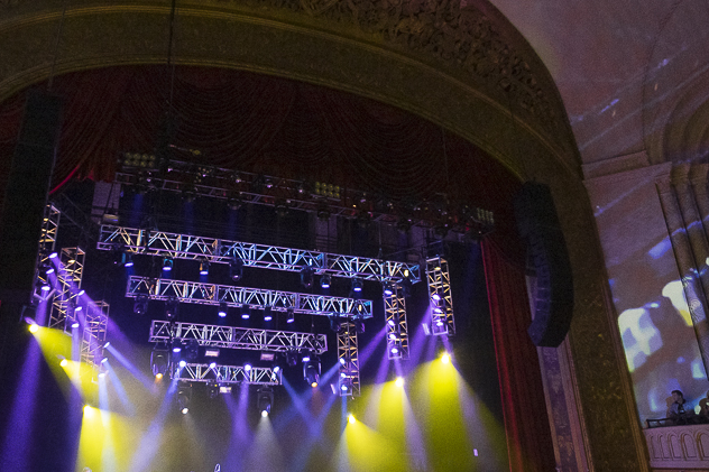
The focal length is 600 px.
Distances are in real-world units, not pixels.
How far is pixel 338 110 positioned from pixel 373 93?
2.40ft

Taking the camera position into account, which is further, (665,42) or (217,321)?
(217,321)

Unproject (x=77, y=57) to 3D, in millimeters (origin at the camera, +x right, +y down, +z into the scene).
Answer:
(-3850, -2478, 7840)

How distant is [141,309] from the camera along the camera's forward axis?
1275cm

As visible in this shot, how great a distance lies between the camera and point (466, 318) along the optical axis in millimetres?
14291

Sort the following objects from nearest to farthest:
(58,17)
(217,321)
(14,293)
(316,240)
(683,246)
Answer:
(14,293), (58,17), (683,246), (316,240), (217,321)

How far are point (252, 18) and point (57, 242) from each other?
5278 mm

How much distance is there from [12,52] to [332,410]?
12.8 meters

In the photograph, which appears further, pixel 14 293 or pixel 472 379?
pixel 472 379

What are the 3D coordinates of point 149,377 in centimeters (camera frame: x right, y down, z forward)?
(-541, 368, 1534)

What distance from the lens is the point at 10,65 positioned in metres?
7.28

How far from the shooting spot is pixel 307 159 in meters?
9.12

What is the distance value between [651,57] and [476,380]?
25.0ft

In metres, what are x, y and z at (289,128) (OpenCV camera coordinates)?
(-1.04, -1.68, 9.23)

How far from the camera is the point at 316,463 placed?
16733 millimetres

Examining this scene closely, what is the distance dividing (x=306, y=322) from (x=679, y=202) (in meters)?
8.89

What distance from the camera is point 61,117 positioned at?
5.90m

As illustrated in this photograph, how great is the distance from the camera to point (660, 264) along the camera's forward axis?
9685 mm

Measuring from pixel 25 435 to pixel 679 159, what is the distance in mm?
12254

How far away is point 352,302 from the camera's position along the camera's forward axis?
49.1ft

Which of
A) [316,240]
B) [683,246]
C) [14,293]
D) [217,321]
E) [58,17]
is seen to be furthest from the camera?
[217,321]

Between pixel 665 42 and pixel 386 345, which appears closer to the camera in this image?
pixel 665 42

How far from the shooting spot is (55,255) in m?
10.6
